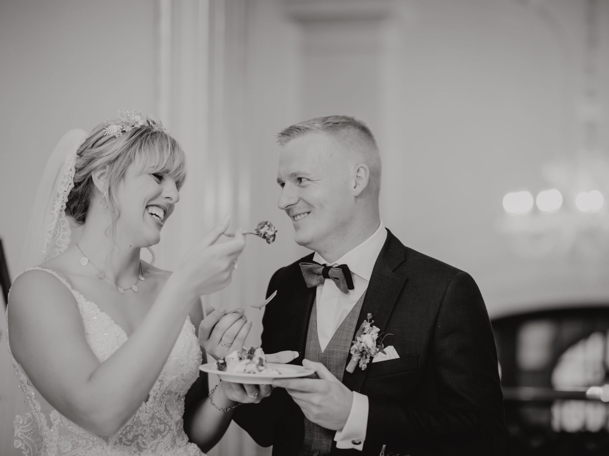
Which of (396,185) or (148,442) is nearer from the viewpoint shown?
(148,442)

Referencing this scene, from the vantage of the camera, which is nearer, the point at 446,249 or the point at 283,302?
the point at 283,302

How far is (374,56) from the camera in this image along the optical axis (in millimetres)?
6101

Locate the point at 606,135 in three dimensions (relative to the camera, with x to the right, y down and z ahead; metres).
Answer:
(2.86, -0.88, 6.04)

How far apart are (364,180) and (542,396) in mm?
4262

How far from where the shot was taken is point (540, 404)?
20.1 ft

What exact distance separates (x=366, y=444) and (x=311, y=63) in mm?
4521

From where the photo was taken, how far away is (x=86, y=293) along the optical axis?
7.74 ft

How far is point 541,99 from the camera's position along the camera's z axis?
19.9 ft

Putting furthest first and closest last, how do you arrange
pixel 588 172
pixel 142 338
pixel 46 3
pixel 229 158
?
pixel 588 172 → pixel 229 158 → pixel 46 3 → pixel 142 338

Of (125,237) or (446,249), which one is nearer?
(125,237)

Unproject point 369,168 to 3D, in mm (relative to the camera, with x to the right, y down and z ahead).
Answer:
(296, -271, 2878)

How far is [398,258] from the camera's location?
2.68 meters

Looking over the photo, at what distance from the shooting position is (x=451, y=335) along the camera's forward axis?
96.2 inches

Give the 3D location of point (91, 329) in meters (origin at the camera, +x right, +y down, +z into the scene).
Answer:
(-0.77, 0.37, 2.27)

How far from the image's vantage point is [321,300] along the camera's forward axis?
2.72 meters

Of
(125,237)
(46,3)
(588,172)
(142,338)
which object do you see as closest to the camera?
(142,338)

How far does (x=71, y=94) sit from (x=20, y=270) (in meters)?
1.40

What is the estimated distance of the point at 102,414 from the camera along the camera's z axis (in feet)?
6.44

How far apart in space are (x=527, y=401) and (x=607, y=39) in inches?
140

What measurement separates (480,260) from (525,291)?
0.52 meters

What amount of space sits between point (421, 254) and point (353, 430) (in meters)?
0.86

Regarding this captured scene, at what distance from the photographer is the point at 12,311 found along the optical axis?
7.13 feet
